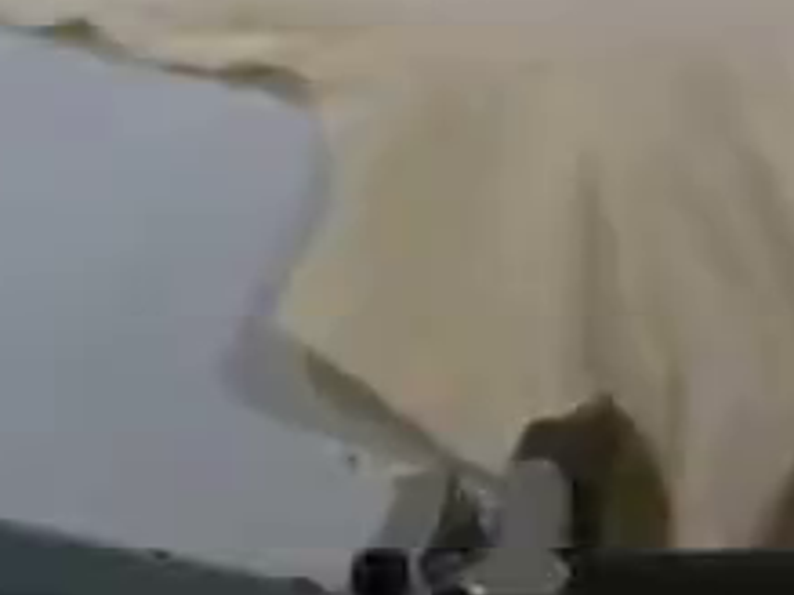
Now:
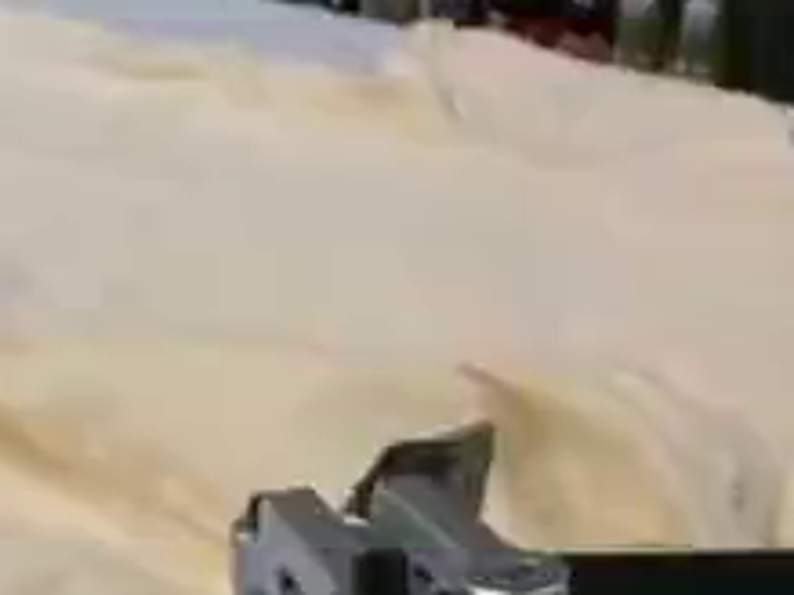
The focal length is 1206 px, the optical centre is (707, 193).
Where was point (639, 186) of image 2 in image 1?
out of view
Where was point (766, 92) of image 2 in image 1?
out of view
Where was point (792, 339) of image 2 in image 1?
out of view
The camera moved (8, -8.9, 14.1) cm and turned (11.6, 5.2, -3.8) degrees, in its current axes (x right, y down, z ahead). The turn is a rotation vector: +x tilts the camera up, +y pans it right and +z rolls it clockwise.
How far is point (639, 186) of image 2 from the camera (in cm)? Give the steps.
Same point in image 1: out of view, so can't triangulate
Estimated depth ≈ 47.1 cm
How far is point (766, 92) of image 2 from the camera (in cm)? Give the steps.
Same point in image 1: out of view, so can't triangulate
Estimated depth ≈ 126.7 cm
